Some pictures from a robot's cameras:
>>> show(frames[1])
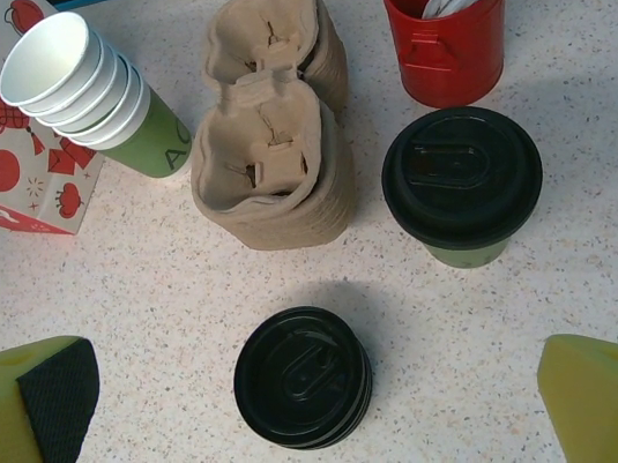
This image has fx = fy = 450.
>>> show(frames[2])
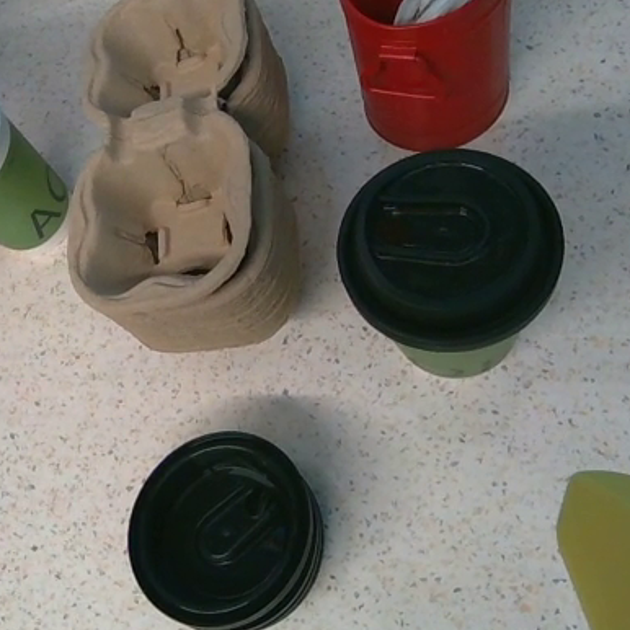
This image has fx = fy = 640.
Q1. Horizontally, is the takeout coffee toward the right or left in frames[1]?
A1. right

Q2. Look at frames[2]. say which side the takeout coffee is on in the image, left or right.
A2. right

